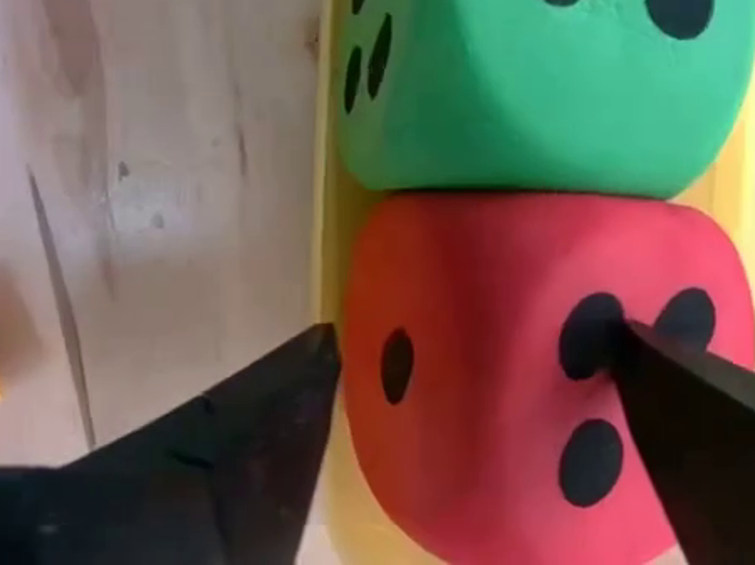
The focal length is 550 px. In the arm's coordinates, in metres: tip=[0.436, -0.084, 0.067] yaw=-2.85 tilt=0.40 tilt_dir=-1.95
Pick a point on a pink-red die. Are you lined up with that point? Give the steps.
Pink-red die: at (547, 379)
Spot straight below the gripper: (486, 354)
Gap right in the image ≈ 0.005 m
Gap up in the image ≈ 0.000 m
Image right, in the arm's axes = (cos(yaw), sin(yaw)) = (cos(-2.85), sin(-2.85)) = (-0.958, -0.287)
Image up, in the arm's axes = (-sin(yaw), cos(yaw)) = (0.287, -0.958)
Move = gap right × image right + gap up × image up = 0.005 × (-0.958, -0.287) + 0.000 × (0.287, -0.958) = (-0.005, -0.001) m
Goal = tip + move = (0.436, -0.084) + (-0.005, -0.001) = (0.431, -0.085) m
Length of the move = √((-0.005)² + (-0.001)²) = 0.005 m
Lined up (within 0.02 m)? 0.005 < 0.02, so yes
